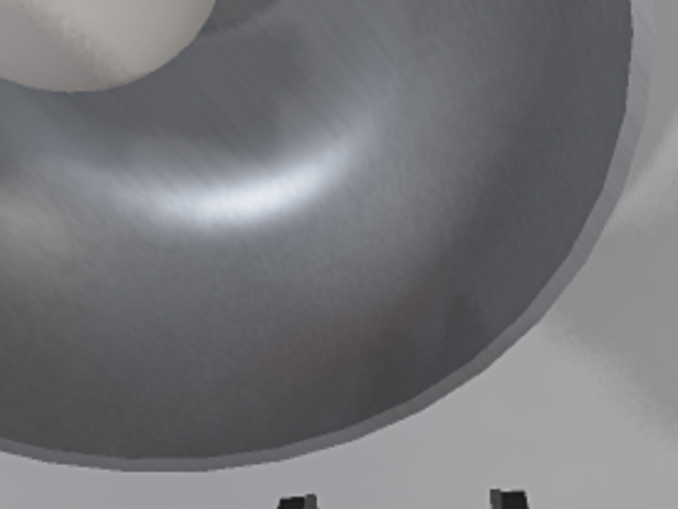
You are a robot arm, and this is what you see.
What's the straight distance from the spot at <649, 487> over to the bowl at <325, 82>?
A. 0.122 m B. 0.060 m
A. 0.122 m
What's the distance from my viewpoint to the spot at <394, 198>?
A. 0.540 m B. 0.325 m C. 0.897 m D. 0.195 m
D. 0.195 m
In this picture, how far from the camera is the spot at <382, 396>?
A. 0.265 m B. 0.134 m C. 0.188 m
C. 0.188 m
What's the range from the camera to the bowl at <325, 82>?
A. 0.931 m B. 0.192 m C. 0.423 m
B. 0.192 m
